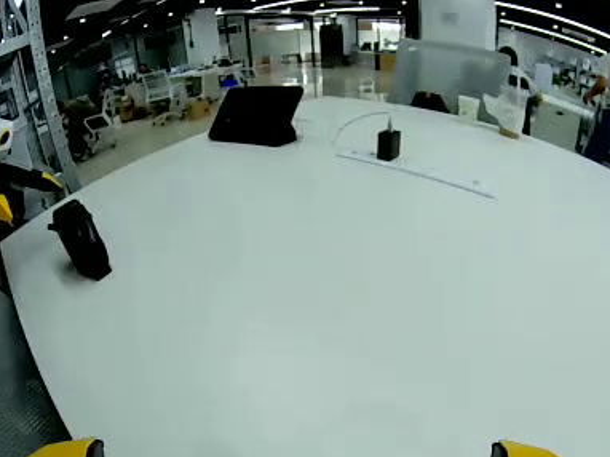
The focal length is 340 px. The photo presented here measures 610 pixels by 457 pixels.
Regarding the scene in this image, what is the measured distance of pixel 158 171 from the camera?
62.7 centimetres

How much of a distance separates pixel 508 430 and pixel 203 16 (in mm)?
6556

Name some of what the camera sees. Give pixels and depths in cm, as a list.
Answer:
- tape measure (82, 237): 34.8 cm

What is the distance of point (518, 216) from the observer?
43.0cm

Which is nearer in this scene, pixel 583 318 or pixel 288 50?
pixel 583 318

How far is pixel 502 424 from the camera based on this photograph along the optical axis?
0.616ft

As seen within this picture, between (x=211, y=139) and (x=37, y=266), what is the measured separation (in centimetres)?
50.3

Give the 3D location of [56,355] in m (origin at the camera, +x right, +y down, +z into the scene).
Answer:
(-0.249, 0.117, 0.253)

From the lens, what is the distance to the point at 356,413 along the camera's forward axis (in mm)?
210

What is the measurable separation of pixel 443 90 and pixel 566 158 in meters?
0.59

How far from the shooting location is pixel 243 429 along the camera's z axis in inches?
7.96

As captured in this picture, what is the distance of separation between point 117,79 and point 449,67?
562.2cm

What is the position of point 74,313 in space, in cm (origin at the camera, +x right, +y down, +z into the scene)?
(-25.6, 8.6, 30.3)

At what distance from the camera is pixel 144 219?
1.520 ft

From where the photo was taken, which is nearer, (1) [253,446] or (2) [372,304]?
(1) [253,446]

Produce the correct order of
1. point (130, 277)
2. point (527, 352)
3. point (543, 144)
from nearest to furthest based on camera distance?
1. point (527, 352)
2. point (130, 277)
3. point (543, 144)

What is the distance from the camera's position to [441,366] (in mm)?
238

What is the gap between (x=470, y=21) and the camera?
156.01 inches
